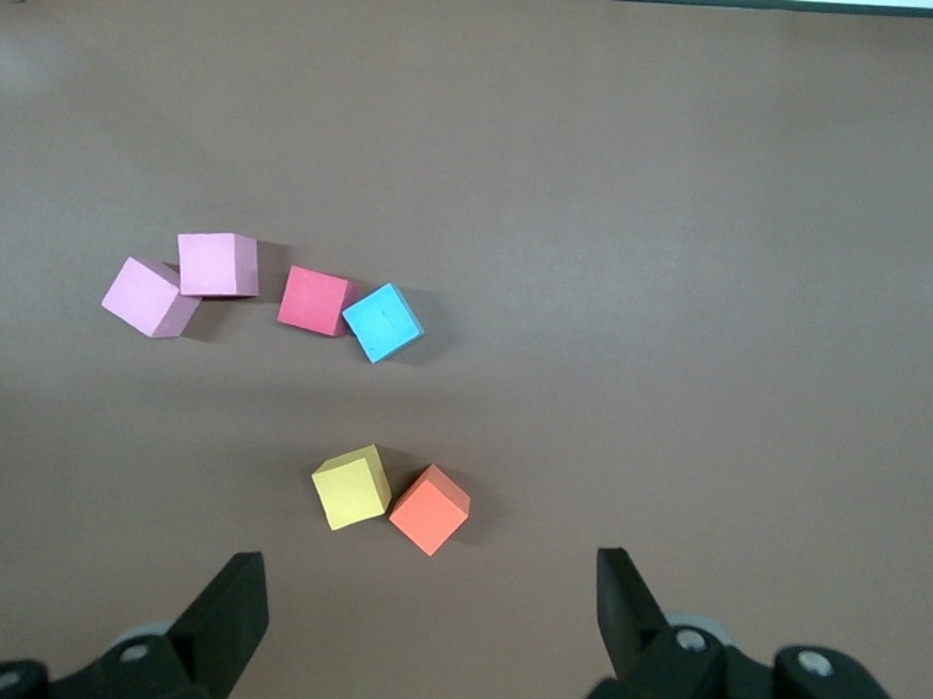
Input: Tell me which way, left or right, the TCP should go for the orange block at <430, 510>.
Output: left
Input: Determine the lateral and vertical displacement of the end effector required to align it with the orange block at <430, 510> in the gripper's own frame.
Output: 26 millimetres to the left and 151 millimetres down
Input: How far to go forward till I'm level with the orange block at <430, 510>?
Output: 402 millimetres
